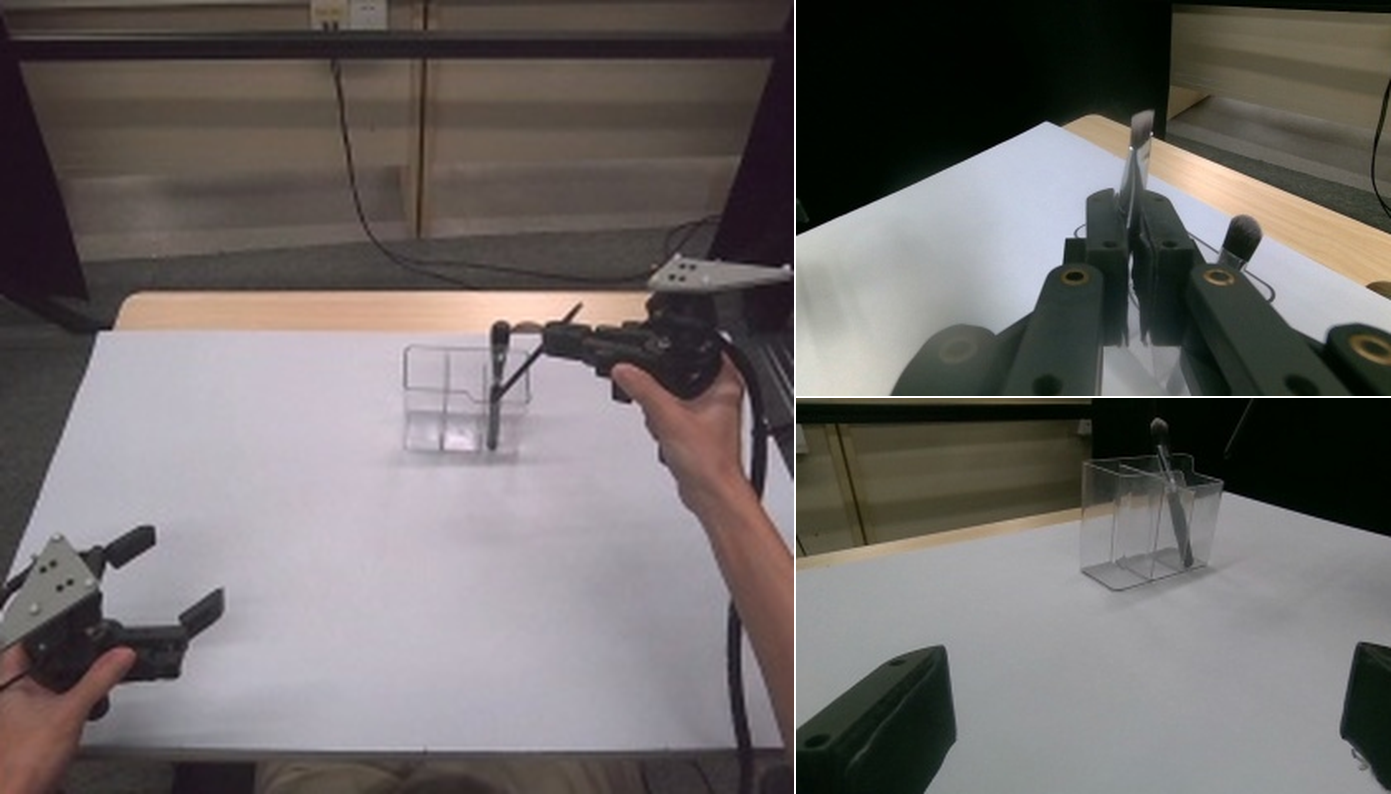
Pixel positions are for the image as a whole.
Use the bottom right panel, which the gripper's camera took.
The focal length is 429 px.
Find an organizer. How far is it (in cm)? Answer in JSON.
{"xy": [1151, 521], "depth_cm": 36.2}
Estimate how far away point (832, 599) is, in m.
0.335
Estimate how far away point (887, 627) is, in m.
0.308
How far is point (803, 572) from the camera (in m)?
0.371
